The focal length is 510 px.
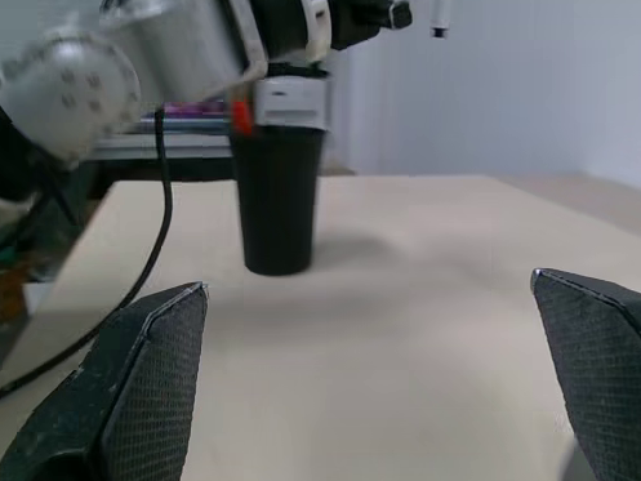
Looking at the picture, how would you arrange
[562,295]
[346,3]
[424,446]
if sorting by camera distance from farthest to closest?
1. [346,3]
2. [424,446]
3. [562,295]

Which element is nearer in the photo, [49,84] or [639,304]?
[639,304]

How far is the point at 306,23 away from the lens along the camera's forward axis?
273 millimetres

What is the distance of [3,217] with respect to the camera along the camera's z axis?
271 millimetres

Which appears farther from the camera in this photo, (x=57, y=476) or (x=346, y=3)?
(x=346, y=3)

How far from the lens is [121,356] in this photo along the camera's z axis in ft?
0.218

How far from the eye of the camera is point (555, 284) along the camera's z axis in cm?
9.3

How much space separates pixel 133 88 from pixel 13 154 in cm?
6.9

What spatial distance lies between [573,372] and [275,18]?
240 mm

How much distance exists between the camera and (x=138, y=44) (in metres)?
0.253

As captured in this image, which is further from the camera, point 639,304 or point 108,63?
point 108,63

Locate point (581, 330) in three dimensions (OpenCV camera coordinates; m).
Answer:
(0.043, 0.015, 0.083)

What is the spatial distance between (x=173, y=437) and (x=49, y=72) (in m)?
0.222

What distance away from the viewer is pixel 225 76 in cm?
26.9

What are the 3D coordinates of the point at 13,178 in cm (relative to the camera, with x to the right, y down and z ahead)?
(-15.7, -3.2, 26.2)

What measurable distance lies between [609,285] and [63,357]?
286mm

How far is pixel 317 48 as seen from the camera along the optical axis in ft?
0.930

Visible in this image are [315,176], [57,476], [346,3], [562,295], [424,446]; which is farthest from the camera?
[315,176]

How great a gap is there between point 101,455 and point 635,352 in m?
0.070

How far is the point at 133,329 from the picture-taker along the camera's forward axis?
71 millimetres

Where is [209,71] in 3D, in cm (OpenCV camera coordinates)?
(-5.6, -8.6, 26.4)

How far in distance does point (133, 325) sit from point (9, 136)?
23.0 centimetres

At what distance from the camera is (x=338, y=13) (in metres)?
0.289
